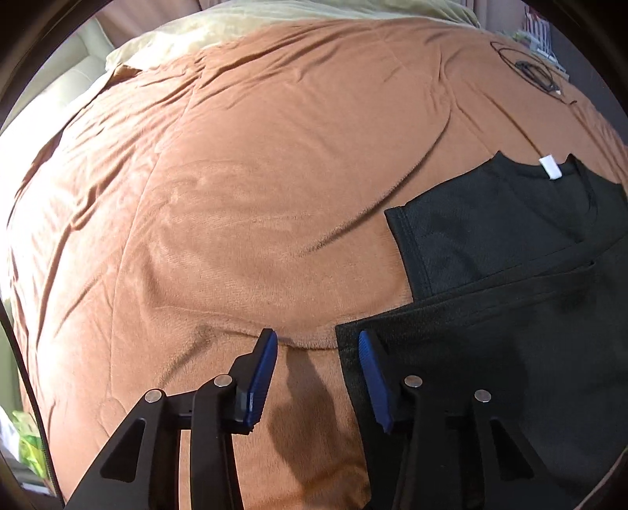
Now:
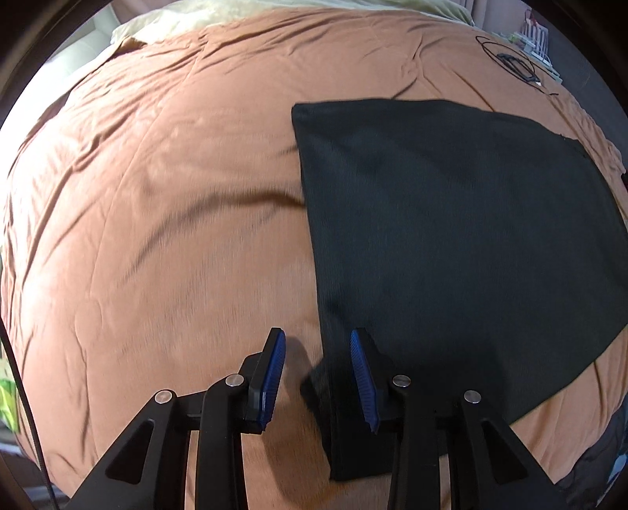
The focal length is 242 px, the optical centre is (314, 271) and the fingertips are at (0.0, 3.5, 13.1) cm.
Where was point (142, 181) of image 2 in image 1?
[144, 267]
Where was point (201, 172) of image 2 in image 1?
[212, 270]
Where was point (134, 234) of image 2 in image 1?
[150, 345]
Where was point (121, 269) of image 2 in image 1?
[141, 382]
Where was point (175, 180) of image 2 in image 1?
[181, 275]
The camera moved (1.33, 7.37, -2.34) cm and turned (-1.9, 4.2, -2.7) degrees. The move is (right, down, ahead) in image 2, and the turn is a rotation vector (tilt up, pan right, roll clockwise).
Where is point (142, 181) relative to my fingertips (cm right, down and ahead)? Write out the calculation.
In image 1: (144, 267)
Lens distortion: too large to triangulate
Depth ≈ 18.6 cm
Right of the camera ≈ -17.4 cm
Down from the camera ≈ -9.2 cm
From the fingertips = (right, down, depth) − fingertips = (-17.4, -9.2, 18.6) − (0.0, 3.5, 13.1) = (-17.4, -12.7, 5.5) cm
Between the fingers? no
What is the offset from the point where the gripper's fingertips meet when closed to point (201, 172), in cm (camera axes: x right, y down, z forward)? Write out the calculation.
In image 1: (212, 270)
Lens distortion: too large to triangulate
Depth ≈ 17.5 cm
Right of the camera ≈ -9.5 cm
Down from the camera ≈ -8.3 cm
From the fingertips = (right, down, depth) − fingertips = (-9.5, -8.3, 17.5) − (0.0, 3.5, 13.1) = (-9.5, -11.8, 4.4) cm
Between the fingers? no
